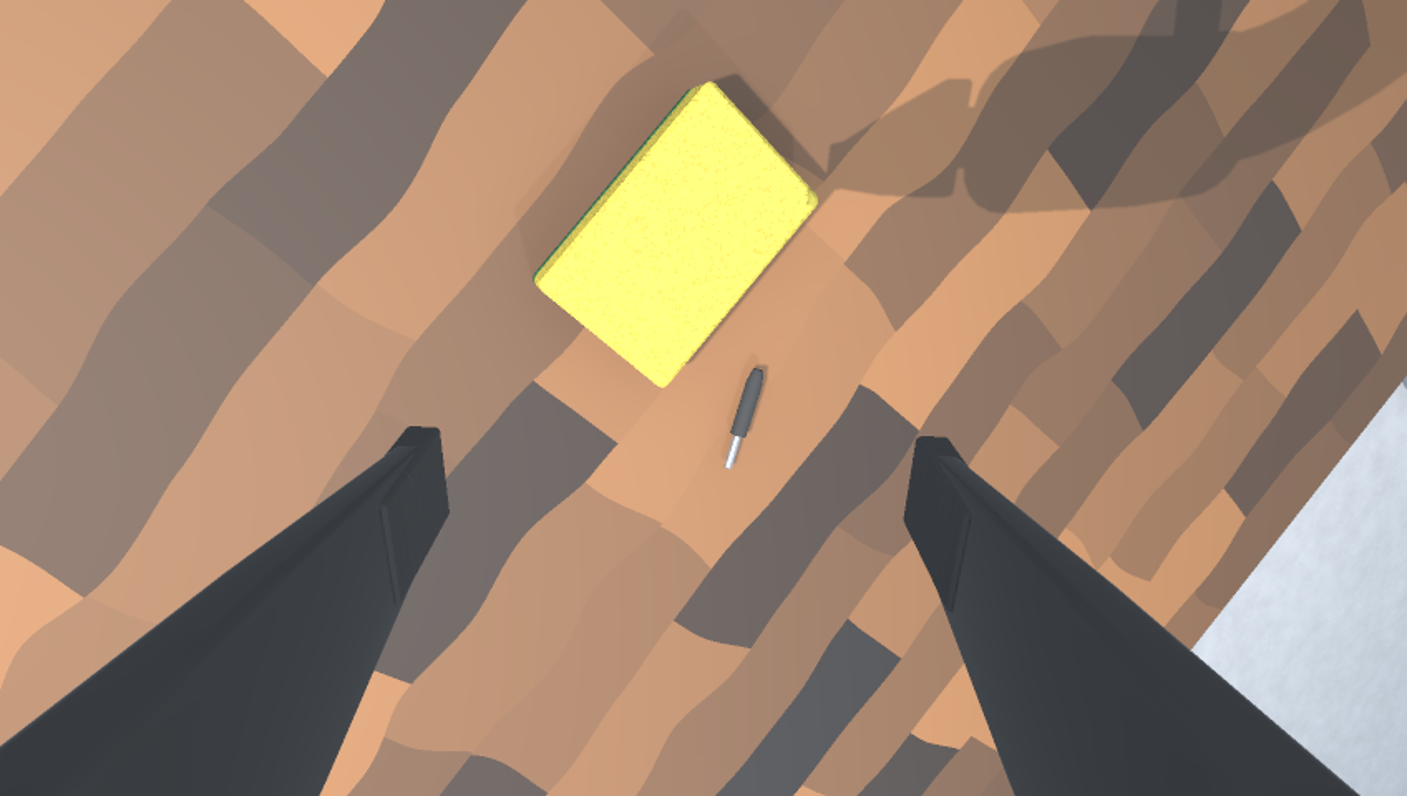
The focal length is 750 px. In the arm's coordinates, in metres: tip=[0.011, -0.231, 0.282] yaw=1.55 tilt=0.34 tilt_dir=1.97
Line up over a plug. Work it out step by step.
Plug: at (744, 413)
Spot straight below the gripper: (525, 293)
Gap right in the picture ≈ 0.103 m
Gap up in the picture ≈ -0.061 m
Picture right, in the arm's axes = (cos(yaw), sin(yaw)) = (cos(1.55), sin(1.55)) = (0.021, 1.000)
Picture up, in the arm's axes = (-sin(yaw), cos(yaw)) = (-1.000, 0.021)
Move = gap right × picture right + gap up × picture up = 0.103 × (0.021, 1.000) + (-0.061) × (-1.000, 0.021) = (0.063, 0.102) m
Goal = tip + move = (0.011, -0.231) + (0.063, 0.102) = (0.074, -0.129) m
Length of the move = √(0.063² + 0.102²) = 0.120 m
Already lined up (within 0.02 m)? 0.120 ≥ 0.02, so no
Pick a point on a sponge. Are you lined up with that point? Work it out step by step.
Sponge: at (677, 234)
Spot straight below the gripper: (525, 293)
Gap right in the picture ≈ 0.061 m
Gap up in the picture ≈ 0.027 m
Picture right, in the arm's axes = (cos(yaw), sin(yaw)) = (cos(1.55), sin(1.55)) = (0.021, 1.000)
Picture up, in the arm's axes = (-sin(yaw), cos(yaw)) = (-1.000, 0.021)
Move = gap right × picture right + gap up × picture up = 0.061 × (0.021, 1.000) + 0.027 × (-1.000, 0.021) = (-0.026, 0.062) m
Goal = tip + move = (0.011, -0.231) + (-0.026, 0.062) = (-0.015, -0.169) m
Length of the move = √((-0.026)² + 0.062²) = 0.067 m
Lined up (within 0.02 m)? 0.067 ≥ 0.02, so no
